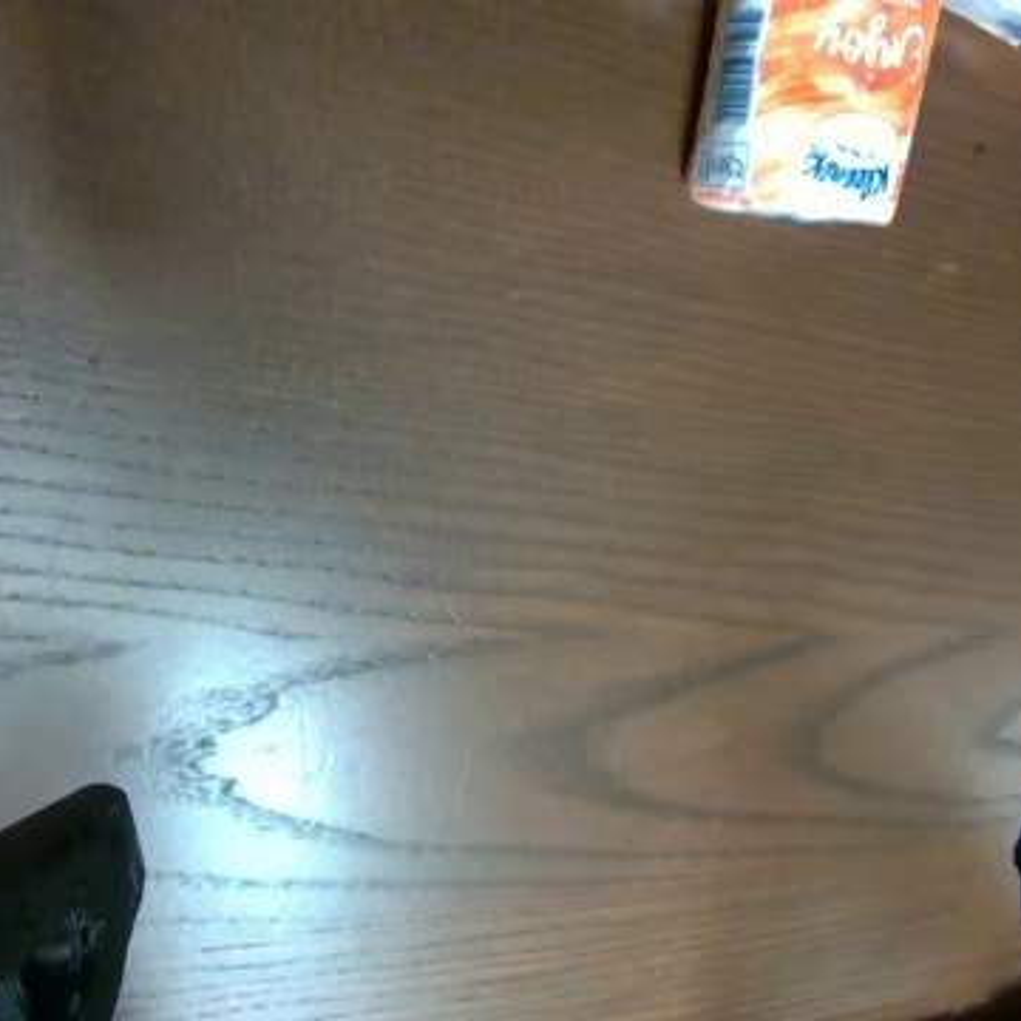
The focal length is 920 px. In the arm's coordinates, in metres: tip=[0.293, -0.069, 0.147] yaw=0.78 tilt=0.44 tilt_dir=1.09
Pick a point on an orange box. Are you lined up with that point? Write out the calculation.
Orange box: pixel (821, 60)
Going straight down, the gripper lands at: (309, 457)
Error right in the image: about 0.121 m
Error up in the image: about 0.095 m
Image right, in the arm's axes = (cos(yaw), sin(yaw)) = (cos(0.78), sin(0.78)) = (0.711, 0.703)
Image up, in the arm's axes = (-sin(yaw), cos(yaw)) = (-0.703, 0.711)
Move = error right * image right + error up * image up = 0.121 * (0.711, 0.703) + 0.095 * (-0.703, 0.711) = (0.019, 0.153) m
New position = tip + move = (0.293, -0.069) + (0.019, 0.153) = (0.312, 0.084) m
Length of the move = sqrt(0.019^2 + 0.153^2) = 0.154 m
Lined up (within 0.02 m)? 0.154 >= 0.02, so no
